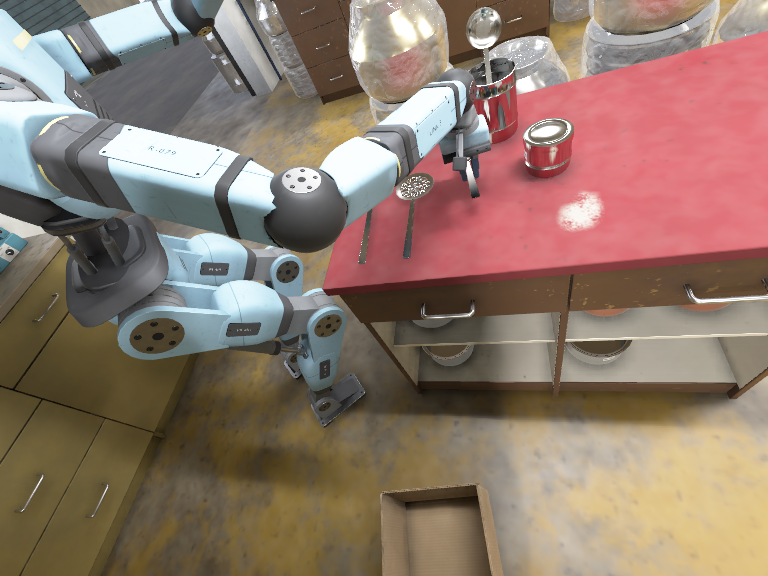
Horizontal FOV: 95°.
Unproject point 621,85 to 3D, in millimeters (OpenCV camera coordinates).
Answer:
(569, -485, 851)

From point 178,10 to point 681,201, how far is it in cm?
122.2

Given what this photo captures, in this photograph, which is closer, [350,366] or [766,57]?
[766,57]

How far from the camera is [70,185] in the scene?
16.86 inches

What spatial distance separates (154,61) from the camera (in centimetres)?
712.0

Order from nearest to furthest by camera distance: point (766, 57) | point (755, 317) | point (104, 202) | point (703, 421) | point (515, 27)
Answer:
1. point (104, 202)
2. point (766, 57)
3. point (755, 317)
4. point (703, 421)
5. point (515, 27)

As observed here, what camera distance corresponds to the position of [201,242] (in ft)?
3.66

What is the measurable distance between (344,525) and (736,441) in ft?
4.06

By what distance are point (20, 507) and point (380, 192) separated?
166.2 centimetres

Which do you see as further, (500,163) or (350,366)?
(350,366)

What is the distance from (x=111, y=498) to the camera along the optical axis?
145.9 cm

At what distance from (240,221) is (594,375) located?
3.958 feet

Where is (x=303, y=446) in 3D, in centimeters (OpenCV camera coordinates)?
(-33.0, 65.1, 145.8)

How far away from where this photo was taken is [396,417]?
1397 millimetres

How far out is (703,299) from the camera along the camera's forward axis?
619 millimetres

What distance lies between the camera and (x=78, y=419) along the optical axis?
137.5 centimetres

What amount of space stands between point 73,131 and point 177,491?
1632 millimetres

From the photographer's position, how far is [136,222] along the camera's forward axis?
940 millimetres

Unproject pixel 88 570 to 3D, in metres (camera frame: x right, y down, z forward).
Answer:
(-1.134, 1.085, 1.363)

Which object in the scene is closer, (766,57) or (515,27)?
(766,57)

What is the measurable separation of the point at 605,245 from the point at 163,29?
1142 mm

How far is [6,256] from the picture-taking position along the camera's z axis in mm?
1358

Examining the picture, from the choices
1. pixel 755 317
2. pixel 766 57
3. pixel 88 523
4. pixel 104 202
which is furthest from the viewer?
pixel 88 523
